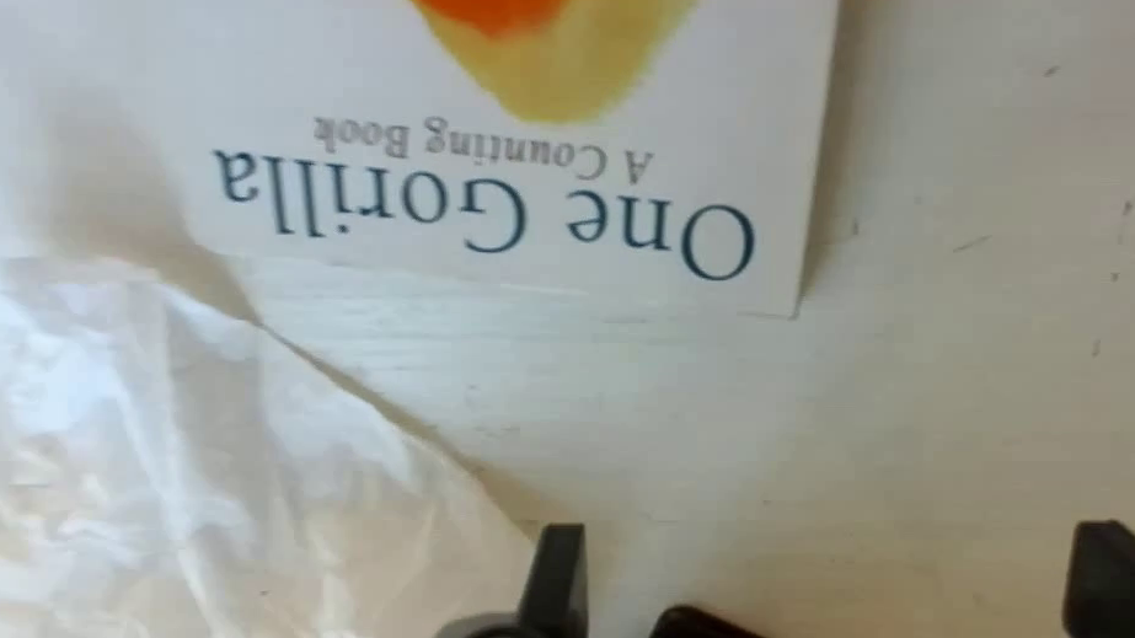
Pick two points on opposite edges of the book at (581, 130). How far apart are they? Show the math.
True size ≈ 16.6 cm
Endpoints: (156, 91), (817, 153)
Apparent size = √((817 − 156)² + (153 − 91)²) = 664 px
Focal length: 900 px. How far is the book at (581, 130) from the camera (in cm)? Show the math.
Distance from the camera = focal length × true size ÷ apparent size = 900 × 16.6 ÷ 664 = 22.5 cm
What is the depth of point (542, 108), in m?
0.211
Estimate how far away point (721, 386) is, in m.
0.251
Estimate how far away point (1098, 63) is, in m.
0.205
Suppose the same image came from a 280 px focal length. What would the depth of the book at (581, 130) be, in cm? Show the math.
Distance from the camera = focal length × true size ÷ apparent size = 280 × 16.6 ÷ 664 = 7.0 cm
